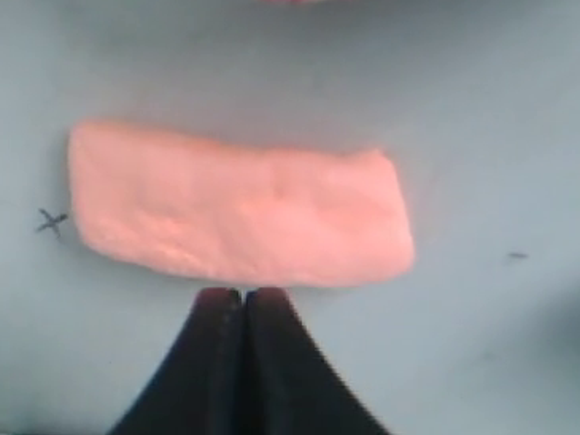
1. How far from the camera would you say the point at (x=239, y=216) is? [m]
0.167
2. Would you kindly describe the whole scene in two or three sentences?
A soft-looking, salmon-pink slab with rounded corners lies on a pale grey surface that has a couple of small dark marks on it. The dark tips of a gripper reach in from the bottom of the photo, and a sliver of something reddish is visible at the top edge. The picture is rather blurry.
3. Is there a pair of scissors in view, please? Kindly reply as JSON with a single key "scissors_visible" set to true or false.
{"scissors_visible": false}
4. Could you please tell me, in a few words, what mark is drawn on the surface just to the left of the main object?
A small dark X
